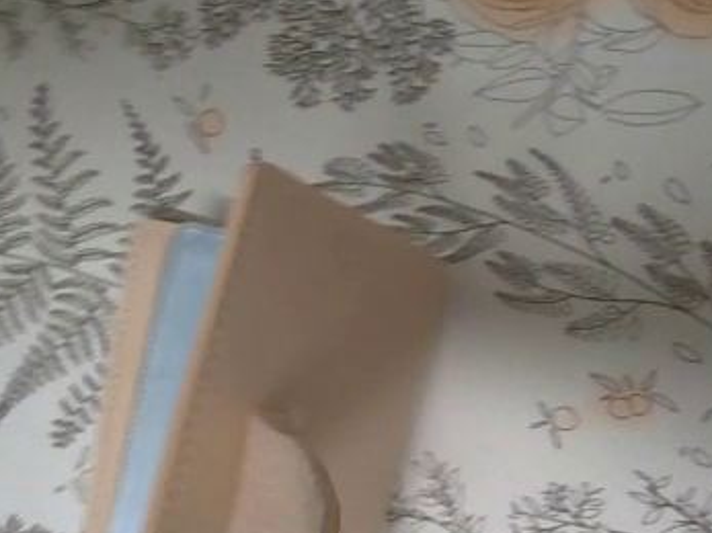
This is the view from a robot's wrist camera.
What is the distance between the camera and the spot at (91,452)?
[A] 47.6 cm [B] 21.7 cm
B
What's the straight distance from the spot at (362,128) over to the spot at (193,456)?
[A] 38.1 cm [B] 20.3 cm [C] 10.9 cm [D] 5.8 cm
C
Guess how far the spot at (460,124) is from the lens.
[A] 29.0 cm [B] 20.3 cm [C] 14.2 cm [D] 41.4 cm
B
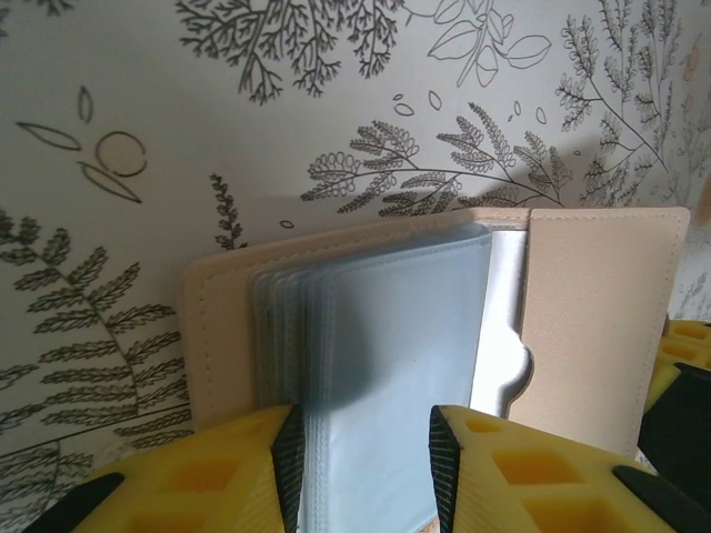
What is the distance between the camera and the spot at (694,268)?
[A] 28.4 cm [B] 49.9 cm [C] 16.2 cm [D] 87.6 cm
A
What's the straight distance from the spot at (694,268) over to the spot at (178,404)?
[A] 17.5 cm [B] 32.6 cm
B
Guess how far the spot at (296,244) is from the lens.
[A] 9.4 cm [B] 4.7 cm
A
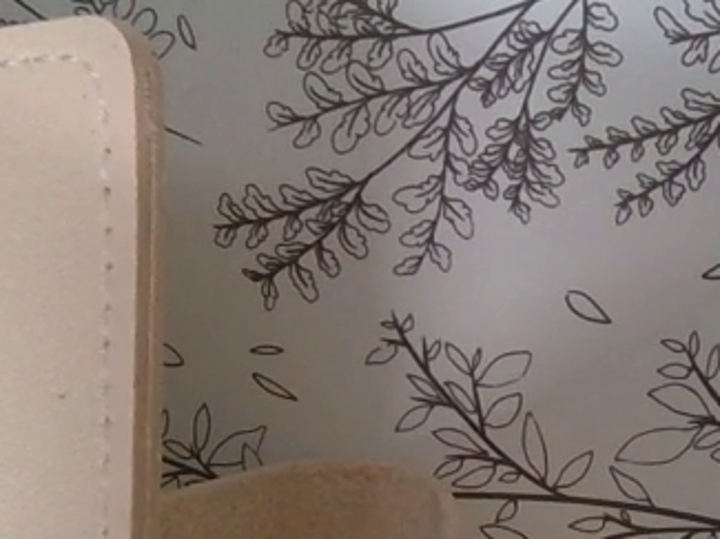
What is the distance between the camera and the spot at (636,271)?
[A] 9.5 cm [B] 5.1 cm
A
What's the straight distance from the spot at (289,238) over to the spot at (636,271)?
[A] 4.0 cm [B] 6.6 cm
A
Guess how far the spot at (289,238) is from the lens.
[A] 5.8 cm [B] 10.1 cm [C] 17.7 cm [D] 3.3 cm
B
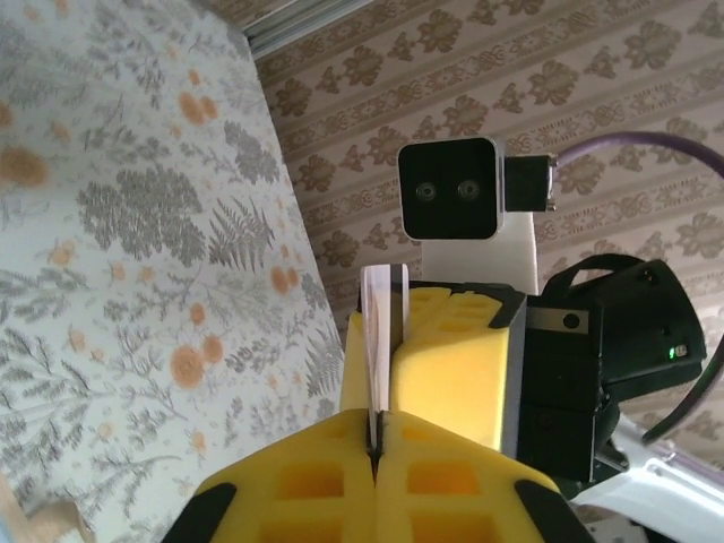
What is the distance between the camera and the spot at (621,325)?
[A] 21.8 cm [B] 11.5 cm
A
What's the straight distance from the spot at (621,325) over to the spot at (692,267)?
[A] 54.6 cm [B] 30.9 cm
A
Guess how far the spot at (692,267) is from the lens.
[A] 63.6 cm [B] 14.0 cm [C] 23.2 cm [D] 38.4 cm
A
